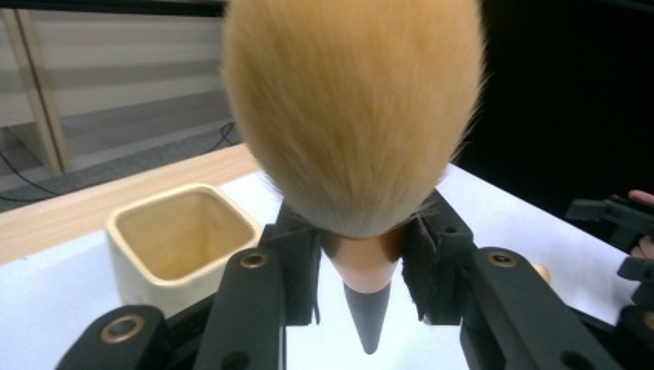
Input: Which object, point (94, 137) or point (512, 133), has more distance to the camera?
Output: point (94, 137)
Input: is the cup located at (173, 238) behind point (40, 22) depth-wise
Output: no
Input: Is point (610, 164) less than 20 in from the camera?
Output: no
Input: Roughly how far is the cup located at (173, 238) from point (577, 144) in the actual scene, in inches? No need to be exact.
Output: roughly 44 in
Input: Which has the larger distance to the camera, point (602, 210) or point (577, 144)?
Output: point (577, 144)
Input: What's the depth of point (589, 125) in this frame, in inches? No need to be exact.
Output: roughly 37 in
